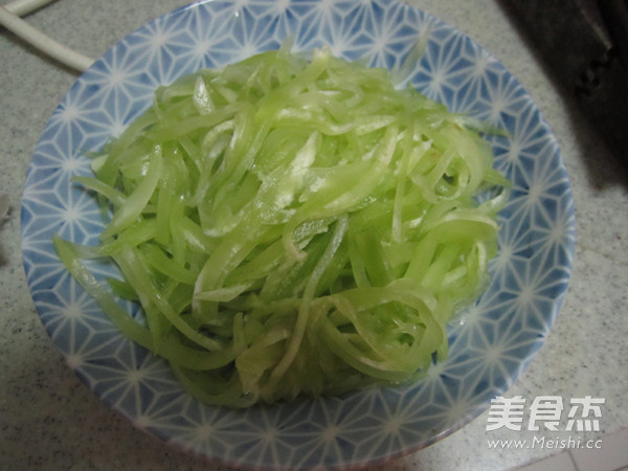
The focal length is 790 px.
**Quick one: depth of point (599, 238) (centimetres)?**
33.0 cm

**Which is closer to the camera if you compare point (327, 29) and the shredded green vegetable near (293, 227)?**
the shredded green vegetable near (293, 227)

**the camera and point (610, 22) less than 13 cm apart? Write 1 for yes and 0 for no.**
0

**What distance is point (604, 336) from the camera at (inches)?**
12.2 in

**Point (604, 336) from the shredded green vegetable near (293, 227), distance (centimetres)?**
13.4 cm

